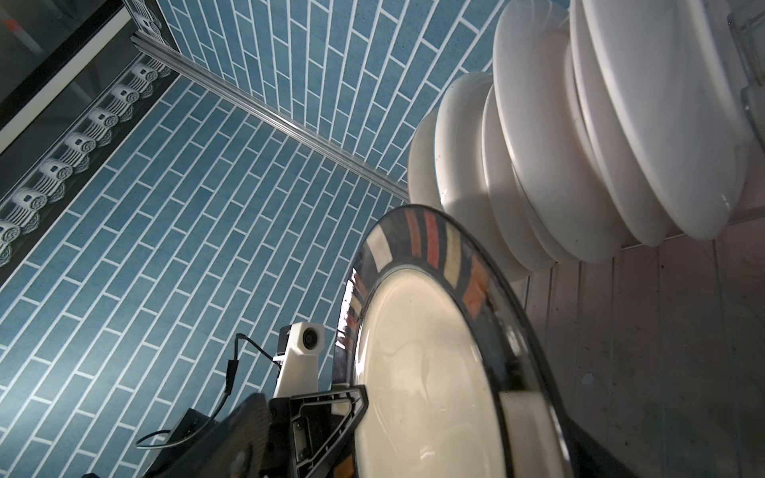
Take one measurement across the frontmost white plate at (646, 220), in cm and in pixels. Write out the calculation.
True size ≈ 13.0 cm
Edge pixels: (571, 39), (655, 245)
Size in pixels = sqrt((655 - 571)^2 + (245 - 39)^2) = 222 px
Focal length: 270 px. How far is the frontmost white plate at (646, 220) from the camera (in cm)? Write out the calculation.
Distance from the camera = focal length * true size / size in pixels = 270 * 13.0 / 222 = 15.8 cm
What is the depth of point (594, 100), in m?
0.136
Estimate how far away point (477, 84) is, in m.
0.249
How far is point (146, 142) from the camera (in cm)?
71.7
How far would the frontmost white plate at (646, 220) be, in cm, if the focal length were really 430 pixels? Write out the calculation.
Distance from the camera = focal length * true size / size in pixels = 430 * 13.0 / 222 = 25.2 cm
